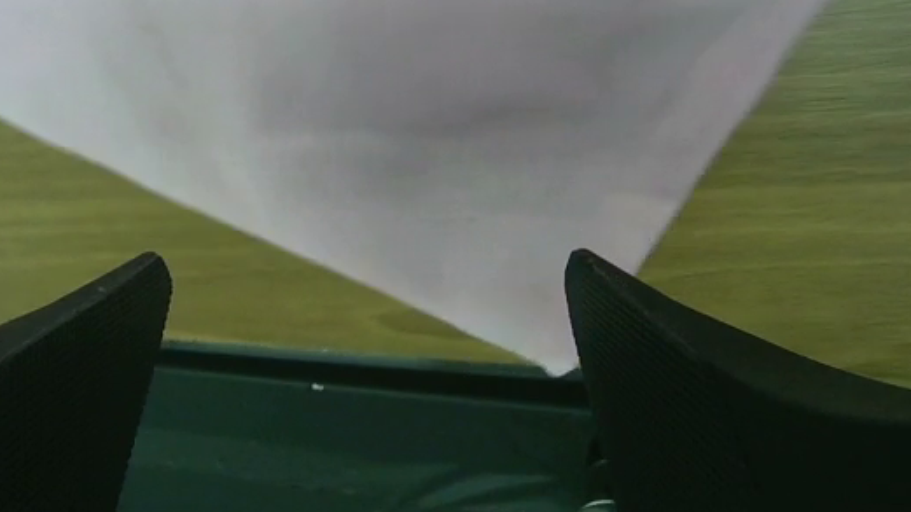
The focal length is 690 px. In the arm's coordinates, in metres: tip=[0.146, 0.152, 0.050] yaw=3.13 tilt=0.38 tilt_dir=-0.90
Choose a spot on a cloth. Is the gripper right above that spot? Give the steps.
Cloth: pixel (427, 18)
Going straight down, the gripper lands at: (405, 172)
Gap right in the image ≈ 0.006 m
Gap up in the image ≈ 0.043 m
Image right, in the arm's axes = (cos(yaw), sin(yaw)) = (cos(3.13), sin(3.13)) = (-1.000, 0.012)
Image up, in the arm's axes = (-sin(yaw), cos(yaw)) = (-0.012, -1.000)
Move = gap right × image right + gap up × image up = 0.006 × (-1.000, 0.012) + 0.043 × (-0.012, -1.000) = (-0.007, -0.043) m
Target = tip + move = (0.146, 0.152) + (-0.007, -0.043) = (0.139, 0.109) m
Length of the move = √((-0.007)² + (-0.043)²) = 0.044 m
Lined up (within 0.02 m)? 0.044 ≥ 0.02, so no
